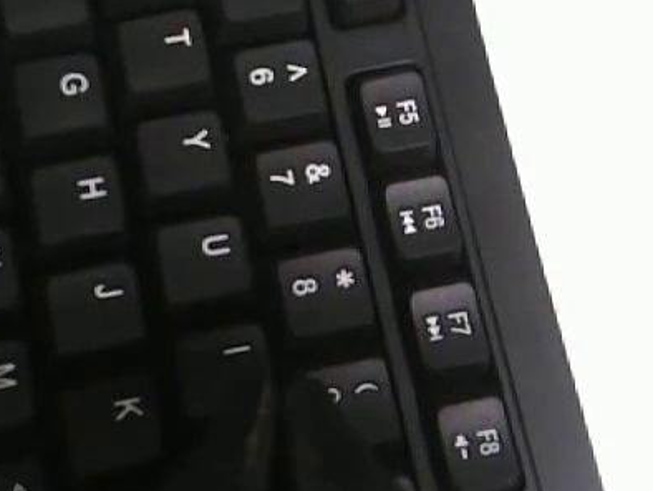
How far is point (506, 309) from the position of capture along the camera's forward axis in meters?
0.14

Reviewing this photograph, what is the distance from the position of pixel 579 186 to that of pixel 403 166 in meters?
0.04

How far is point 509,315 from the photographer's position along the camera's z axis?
0.14 m

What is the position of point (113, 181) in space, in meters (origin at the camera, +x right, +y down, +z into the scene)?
(-0.036, -0.011, 0.137)

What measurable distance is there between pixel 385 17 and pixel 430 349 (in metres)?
0.06

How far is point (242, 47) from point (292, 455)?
8.1 cm

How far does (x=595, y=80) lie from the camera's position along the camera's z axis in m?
0.17

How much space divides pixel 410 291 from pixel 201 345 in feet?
0.12

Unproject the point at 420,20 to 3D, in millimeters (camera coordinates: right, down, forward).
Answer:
(17, -41, 151)

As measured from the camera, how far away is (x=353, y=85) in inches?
5.74

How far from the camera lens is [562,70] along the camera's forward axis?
0.17 metres

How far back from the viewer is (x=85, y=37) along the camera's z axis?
142 mm

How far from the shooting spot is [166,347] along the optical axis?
5.25 inches

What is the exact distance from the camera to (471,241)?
143 millimetres

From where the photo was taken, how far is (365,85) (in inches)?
5.67

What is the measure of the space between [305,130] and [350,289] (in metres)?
0.03

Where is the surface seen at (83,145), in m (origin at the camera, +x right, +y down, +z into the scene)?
(-0.042, -0.017, 0.139)

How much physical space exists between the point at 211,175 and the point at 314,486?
6.8cm
